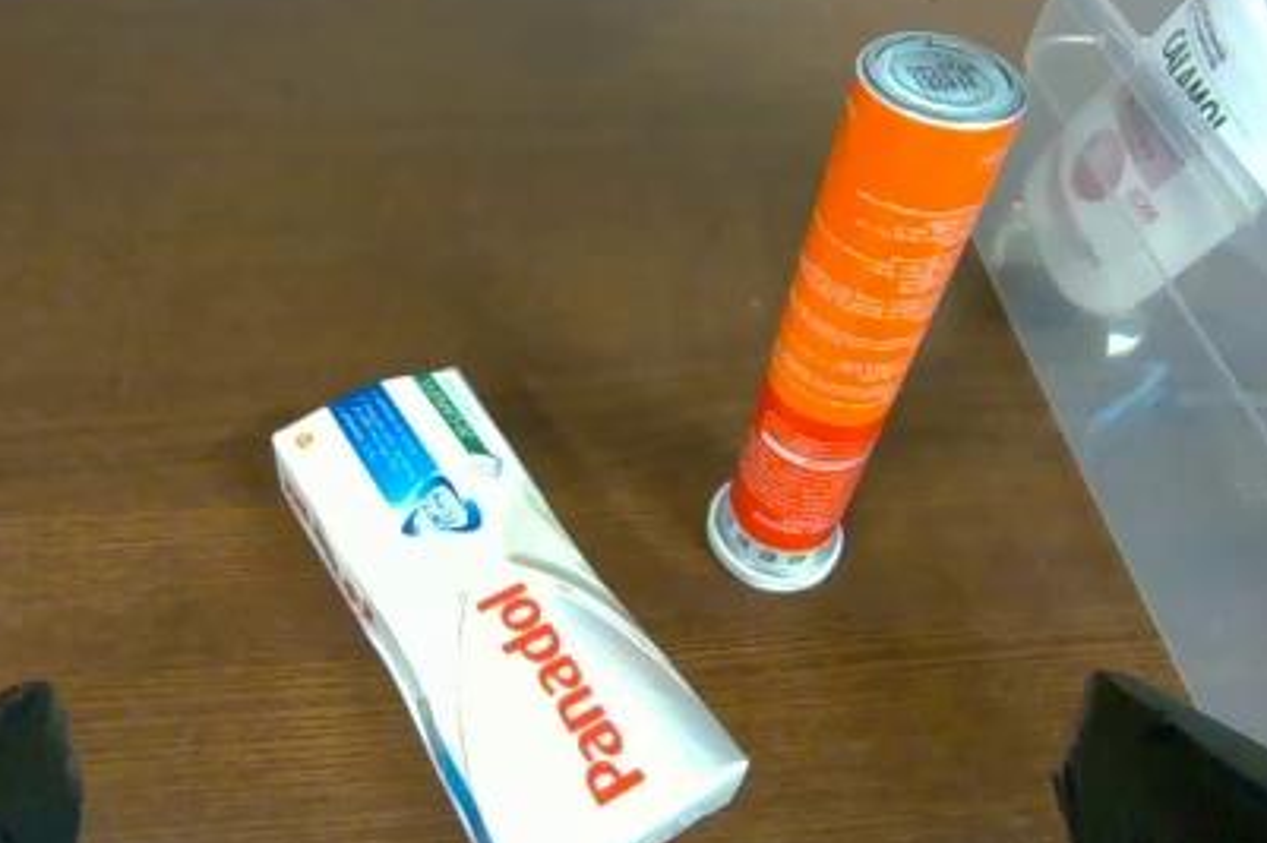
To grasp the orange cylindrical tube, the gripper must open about three centimetres.
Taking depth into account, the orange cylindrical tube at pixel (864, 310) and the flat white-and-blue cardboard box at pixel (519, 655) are ten centimetres apart.
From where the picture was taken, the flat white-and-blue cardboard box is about twenty-one centimetres away.
